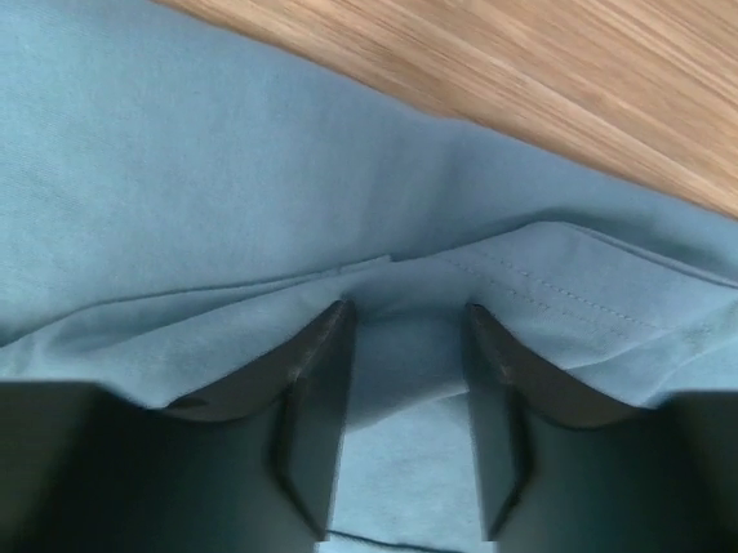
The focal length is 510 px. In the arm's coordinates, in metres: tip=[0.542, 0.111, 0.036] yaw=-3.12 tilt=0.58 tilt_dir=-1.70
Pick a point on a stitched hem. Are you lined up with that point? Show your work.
Stitched hem: pixel (607, 293)
Where the gripper would land: (403, 302)
Gap right in the image ≈ 0.064 m
Gap up in the image ≈ 0.003 m
Image right, in the arm's axes = (cos(yaw), sin(yaw)) = (cos(-3.12), sin(-3.12)) = (-1.000, -0.022)
Image up, in the arm's axes = (-sin(yaw), cos(yaw)) = (0.022, -1.000)
Move = gap right · image right + gap up · image up = 0.064 · (-1.000, -0.022) + 0.003 · (0.022, -1.000) = (-0.064, -0.004) m
New position = tip + move = (0.542, 0.111) + (-0.064, -0.004) = (0.478, 0.107) m
Distance to move = √((-0.064)² + (-0.004)²) = 0.064 m
Lined up (within 0.02 m)? 0.064 ≥ 0.02, so no
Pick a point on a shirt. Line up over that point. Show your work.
Shirt: pixel (234, 163)
Where the gripper would land: (403, 302)
Gap right in the image ≈ -0.049 m
Gap up in the image ≈ 0.043 m
Image right, in the arm's axes = (cos(yaw), sin(yaw)) = (cos(-3.12), sin(-3.12)) = (-1.000, -0.022)
Image up, in the arm's axes = (-sin(yaw), cos(yaw)) = (0.022, -1.000)
Move = gap right · image right + gap up · image up = -0.049 · (-1.000, -0.022) + 0.043 · (0.022, -1.000) = (0.050, -0.042) m
New position = tip + move = (0.542, 0.111) + (0.050, -0.042) = (0.592, 0.069) m
Distance to move = √(0.050² + (-0.042)²) = 0.065 m
Lined up before moving (within 0.02 m)? 0.065 ≥ 0.02, so no
